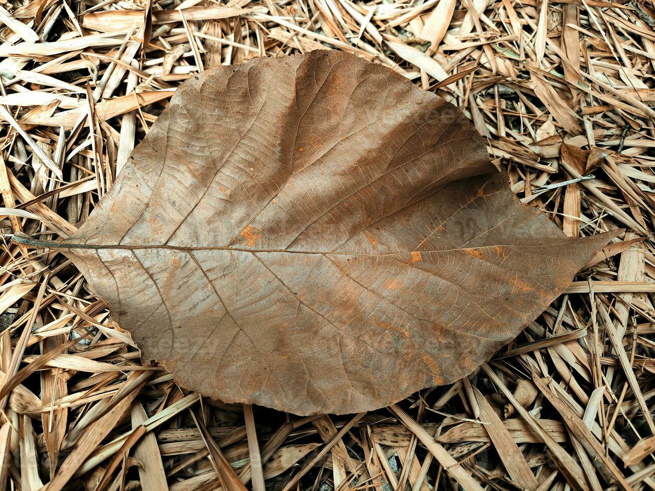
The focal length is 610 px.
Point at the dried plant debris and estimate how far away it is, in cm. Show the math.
Pixel: (320, 238)
Edge pixels: (22, 238), (591, 256)
Size in the image = √((591 - 22)² + (256 - 238)²) = 569 px
Actual size ≈ 19.5 cm
Distance = focal length × actual size / size in the image = 610 × 19.5 / 569 = 20.9 cm
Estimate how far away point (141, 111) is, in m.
0.24
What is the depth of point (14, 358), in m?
0.22
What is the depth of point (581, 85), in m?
0.26
